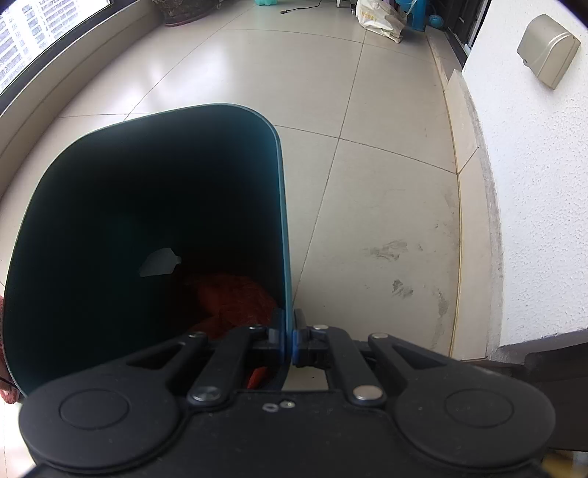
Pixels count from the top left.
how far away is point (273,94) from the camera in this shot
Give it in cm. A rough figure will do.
about 60 centimetres
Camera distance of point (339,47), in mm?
about 708 millimetres
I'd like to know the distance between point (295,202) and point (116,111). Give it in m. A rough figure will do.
about 0.66 metres
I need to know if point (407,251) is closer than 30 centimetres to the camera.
no
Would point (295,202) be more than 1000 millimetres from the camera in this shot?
no
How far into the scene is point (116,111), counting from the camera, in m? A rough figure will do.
about 0.61 metres
